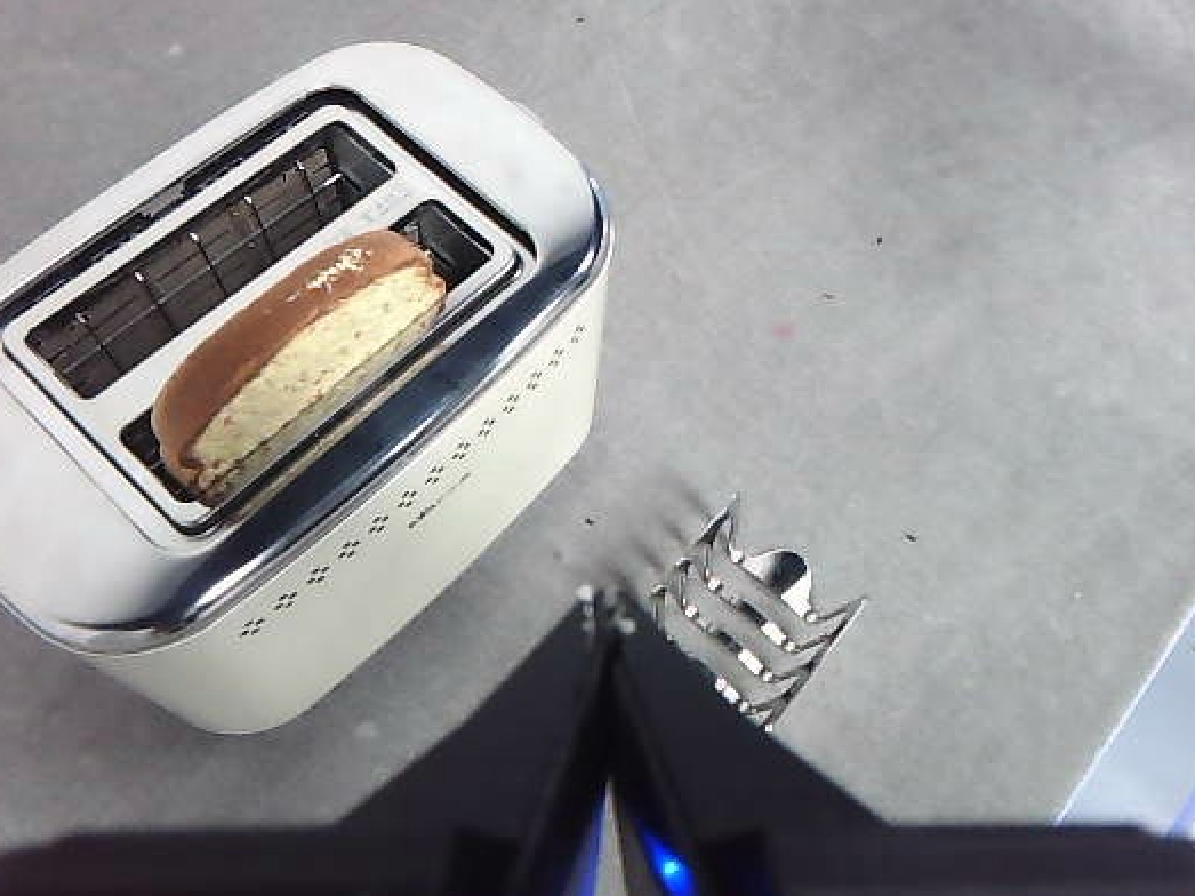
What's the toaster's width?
around 249 millimeters

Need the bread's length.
around 101 millimeters

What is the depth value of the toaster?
around 330 millimeters

